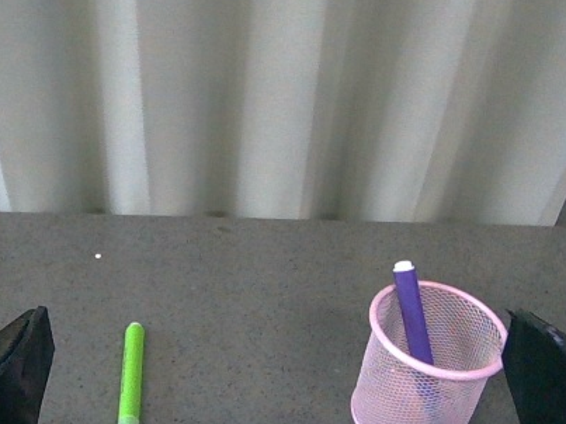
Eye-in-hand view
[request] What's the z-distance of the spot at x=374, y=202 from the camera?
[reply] 27.0in.
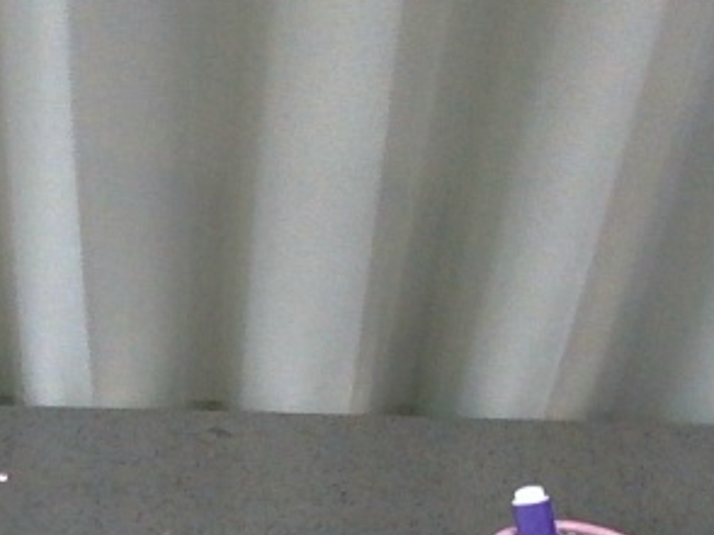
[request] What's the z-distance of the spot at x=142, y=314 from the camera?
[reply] 24.2in.
